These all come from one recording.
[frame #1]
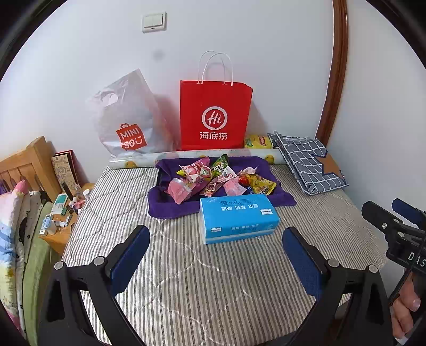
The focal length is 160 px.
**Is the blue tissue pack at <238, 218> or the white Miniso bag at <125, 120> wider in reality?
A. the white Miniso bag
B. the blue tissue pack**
A

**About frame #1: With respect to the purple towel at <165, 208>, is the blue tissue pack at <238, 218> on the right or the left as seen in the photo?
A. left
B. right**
B

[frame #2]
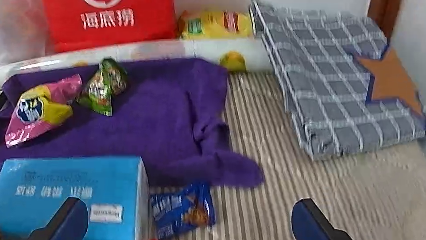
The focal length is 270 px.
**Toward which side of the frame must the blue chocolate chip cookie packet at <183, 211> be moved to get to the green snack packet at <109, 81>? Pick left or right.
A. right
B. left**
B

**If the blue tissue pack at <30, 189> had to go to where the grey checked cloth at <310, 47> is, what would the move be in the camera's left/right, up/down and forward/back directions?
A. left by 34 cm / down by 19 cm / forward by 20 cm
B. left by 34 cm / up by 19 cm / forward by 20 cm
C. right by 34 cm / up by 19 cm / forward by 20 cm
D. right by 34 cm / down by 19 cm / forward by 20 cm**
C

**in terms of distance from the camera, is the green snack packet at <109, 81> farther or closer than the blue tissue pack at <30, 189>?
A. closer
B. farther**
B

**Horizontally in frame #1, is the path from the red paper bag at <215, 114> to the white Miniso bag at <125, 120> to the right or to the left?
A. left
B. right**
A

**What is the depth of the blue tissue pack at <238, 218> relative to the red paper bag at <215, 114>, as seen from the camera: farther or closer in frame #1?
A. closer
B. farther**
A

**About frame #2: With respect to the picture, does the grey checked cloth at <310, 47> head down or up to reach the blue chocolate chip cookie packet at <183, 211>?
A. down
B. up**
A

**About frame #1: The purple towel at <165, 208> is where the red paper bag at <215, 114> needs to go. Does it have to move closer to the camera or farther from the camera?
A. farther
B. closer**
B

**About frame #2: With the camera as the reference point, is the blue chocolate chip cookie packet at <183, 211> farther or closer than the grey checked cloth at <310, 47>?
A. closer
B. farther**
A

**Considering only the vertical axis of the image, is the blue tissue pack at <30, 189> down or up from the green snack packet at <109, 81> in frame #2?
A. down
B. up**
A

